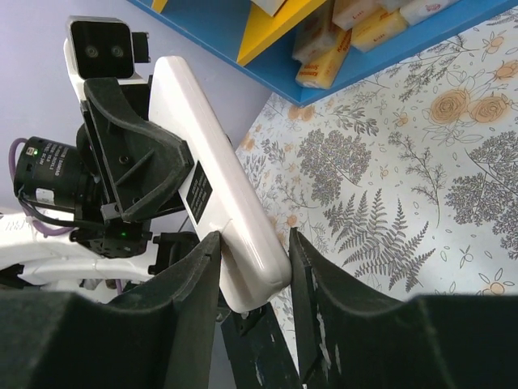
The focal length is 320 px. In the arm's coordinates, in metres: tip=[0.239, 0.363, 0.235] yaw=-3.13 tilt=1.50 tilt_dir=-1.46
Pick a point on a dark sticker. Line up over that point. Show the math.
Dark sticker: at (198, 194)
Going straight down, the gripper lands at: (469, 309)
Offset right in the picture ≈ -0.014 m
Offset up in the picture ≈ 0.022 m
Picture right, in the arm's axes = (cos(yaw), sin(yaw)) = (cos(-3.13), sin(-3.13)) = (-1.000, -0.012)
Picture up, in the arm's axes = (-sin(yaw), cos(yaw)) = (0.012, -1.000)
Move = offset right × picture right + offset up × picture up = -0.014 × (-1.000, -0.012) + 0.022 × (0.012, -1.000) = (0.014, -0.022) m
New position = tip + move = (0.239, 0.363) + (0.014, -0.022) = (0.253, 0.341) m
Distance to move = √(0.014² + (-0.022)²) = 0.026 m
Lined up before the move (within 0.02 m)? 0.026 ≥ 0.02, so no
